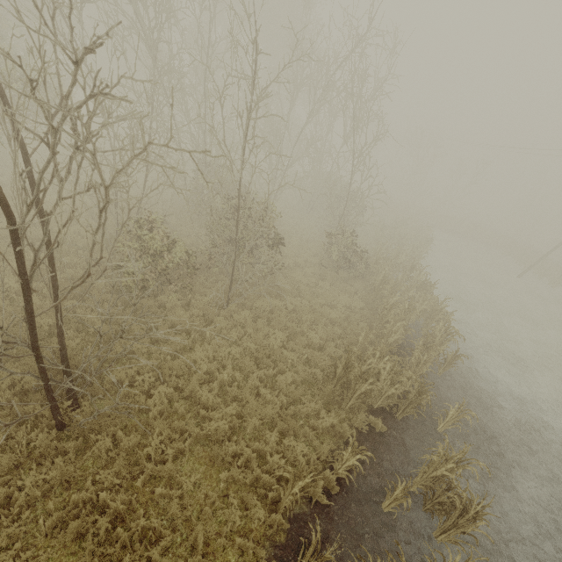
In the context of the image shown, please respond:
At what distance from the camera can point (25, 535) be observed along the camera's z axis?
4.55 metres

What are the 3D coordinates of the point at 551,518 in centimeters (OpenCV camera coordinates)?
(714, 626, 741)

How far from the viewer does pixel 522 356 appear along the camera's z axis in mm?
14422

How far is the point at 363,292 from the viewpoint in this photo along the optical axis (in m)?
14.5

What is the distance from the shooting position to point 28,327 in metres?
4.49

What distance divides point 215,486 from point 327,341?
6158 mm

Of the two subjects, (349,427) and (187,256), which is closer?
(349,427)

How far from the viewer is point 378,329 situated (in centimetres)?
1169

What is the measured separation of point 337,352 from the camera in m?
10.3

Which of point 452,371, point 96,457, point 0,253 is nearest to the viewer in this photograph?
point 0,253

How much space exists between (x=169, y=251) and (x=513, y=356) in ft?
55.5

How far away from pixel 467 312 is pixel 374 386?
42.9ft

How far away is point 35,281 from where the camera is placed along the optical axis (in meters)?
9.31

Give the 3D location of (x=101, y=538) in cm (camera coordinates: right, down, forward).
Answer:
(-304, 436, 475)

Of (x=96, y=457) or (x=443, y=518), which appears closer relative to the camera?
(x=96, y=457)

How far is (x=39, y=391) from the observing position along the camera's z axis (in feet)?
21.2

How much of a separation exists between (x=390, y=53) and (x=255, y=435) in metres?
19.5

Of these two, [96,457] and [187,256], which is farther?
[187,256]

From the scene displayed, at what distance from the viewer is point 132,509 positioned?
5.17m

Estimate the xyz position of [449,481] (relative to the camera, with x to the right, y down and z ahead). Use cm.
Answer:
(375, 447, 627)

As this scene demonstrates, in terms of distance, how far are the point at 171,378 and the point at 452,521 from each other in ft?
23.1

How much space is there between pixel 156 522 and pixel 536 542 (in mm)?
8819

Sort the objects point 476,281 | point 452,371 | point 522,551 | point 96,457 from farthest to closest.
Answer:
point 476,281 → point 452,371 → point 522,551 → point 96,457
